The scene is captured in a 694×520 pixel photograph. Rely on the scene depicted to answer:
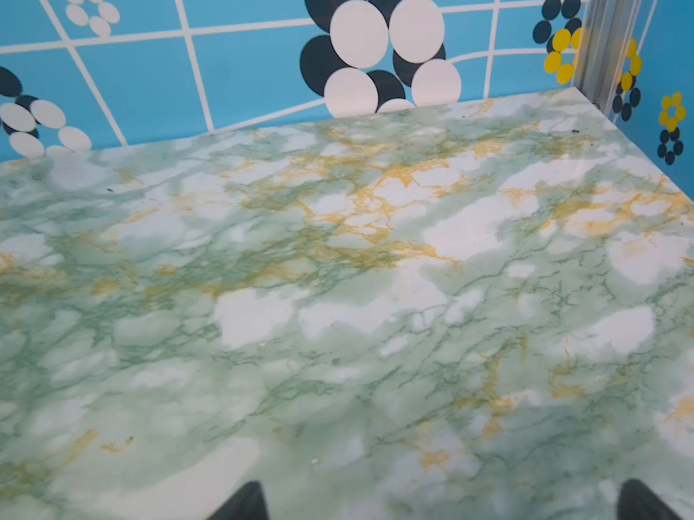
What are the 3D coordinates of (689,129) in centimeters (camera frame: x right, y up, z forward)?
(30.1, 11.1, 29.5)

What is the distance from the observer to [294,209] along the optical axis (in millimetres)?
309

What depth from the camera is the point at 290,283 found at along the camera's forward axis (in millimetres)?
257

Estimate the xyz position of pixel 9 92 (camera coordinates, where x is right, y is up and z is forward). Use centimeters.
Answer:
(-28.9, 13.8, 44.1)

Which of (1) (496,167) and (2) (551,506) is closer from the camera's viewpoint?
(2) (551,506)

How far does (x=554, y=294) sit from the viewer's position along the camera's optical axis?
0.685ft

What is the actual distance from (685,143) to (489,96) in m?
0.204

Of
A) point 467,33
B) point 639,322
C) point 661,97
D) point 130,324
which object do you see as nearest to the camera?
point 639,322

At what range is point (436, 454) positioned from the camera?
167 mm

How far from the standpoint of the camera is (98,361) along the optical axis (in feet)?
0.806

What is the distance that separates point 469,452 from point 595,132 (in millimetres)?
294

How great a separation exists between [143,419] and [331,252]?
12.8 centimetres

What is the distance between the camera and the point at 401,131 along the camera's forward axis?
1.200 ft

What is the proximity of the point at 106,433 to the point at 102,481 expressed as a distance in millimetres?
22

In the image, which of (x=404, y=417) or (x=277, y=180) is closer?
(x=404, y=417)

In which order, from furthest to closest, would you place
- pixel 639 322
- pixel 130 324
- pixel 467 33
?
pixel 467 33
pixel 130 324
pixel 639 322

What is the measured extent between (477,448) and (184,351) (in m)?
0.163

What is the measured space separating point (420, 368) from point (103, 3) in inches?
15.60

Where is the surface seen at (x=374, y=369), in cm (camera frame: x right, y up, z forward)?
(1.6, -5.3, 20.3)

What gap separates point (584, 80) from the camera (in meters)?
0.395

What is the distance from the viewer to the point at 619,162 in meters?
0.281

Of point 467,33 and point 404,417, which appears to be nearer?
point 404,417

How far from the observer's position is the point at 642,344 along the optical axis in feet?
0.576
